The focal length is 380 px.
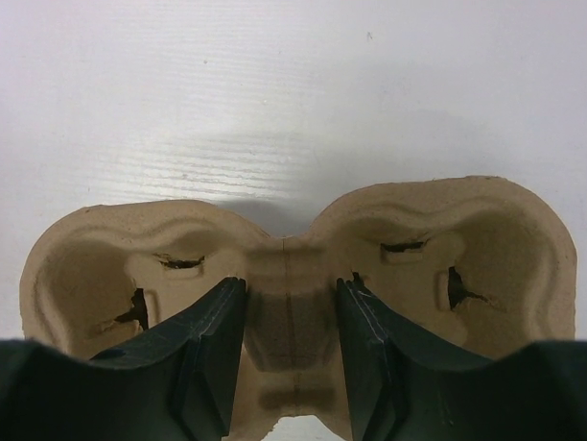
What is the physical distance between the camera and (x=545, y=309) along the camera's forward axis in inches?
5.56

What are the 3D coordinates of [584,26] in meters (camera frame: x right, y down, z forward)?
(0.169, -0.112, 0.218)

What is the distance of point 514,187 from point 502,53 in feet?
0.413

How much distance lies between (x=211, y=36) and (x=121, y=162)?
0.301ft

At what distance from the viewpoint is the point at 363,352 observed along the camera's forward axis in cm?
9.6

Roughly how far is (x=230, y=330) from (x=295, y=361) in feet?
0.129

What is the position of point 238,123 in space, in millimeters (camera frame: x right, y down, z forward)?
(-33, -57, 224)

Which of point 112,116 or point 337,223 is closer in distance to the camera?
point 337,223

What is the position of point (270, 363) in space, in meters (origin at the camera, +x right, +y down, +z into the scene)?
(-0.009, 0.055, 0.144)

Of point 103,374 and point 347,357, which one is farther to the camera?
point 347,357

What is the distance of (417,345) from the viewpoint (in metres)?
0.082

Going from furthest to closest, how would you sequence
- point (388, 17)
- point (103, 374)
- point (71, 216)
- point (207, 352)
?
point (388, 17) > point (71, 216) > point (207, 352) > point (103, 374)

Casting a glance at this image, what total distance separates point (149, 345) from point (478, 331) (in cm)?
14.5

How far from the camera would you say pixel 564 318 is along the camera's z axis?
14.0 centimetres

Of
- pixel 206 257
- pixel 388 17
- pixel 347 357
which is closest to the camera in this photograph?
pixel 347 357

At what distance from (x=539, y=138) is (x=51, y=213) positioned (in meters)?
0.297

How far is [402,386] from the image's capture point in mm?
64

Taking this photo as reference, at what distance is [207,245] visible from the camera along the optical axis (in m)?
0.160

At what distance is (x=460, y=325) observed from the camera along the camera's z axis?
17.6 cm

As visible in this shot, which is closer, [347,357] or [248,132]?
[347,357]

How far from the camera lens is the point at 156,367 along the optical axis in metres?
0.057

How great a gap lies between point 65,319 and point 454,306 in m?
0.172

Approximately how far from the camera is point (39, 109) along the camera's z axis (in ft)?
0.736
